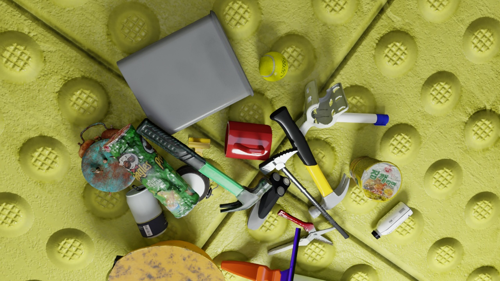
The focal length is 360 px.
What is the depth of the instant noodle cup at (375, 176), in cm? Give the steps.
Edge pixels: (350, 175), (401, 175)
Real size across the line of sight ≈ 12.2 cm
Size in the image = 401 - 350 = 51 px
Distance = focal length · real size / size in the image = 360 · 12.2 / 51 = 86.1 cm
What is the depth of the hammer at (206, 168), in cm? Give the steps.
Edge pixels: (136, 129), (263, 194)
Real size across the line of sight ≈ 31.0 cm
Size in the image = √((263 - 136)² + (194 - 129)²) = 143 px
Distance = focal length · real size / size in the image = 360 · 31.0 / 143 = 78.0 cm
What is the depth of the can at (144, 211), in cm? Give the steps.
Edge pixels: (133, 185), (157, 236)
Real size across the line of sight ≈ 13.1 cm
Size in the image = √((157 - 133)² + (236 - 185)²) = 56 px
Distance = focal length · real size / size in the image = 360 · 13.1 / 56 = 84.2 cm
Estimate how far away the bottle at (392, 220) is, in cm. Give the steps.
Edge pixels: (373, 236), (407, 206)
Real size across the line of sight ≈ 11.8 cm
Size in the image = √((407 - 373)² + (236 - 206)²) = 45 px
Distance = focal length · real size / size in the image = 360 · 11.8 / 45 = 94.4 cm
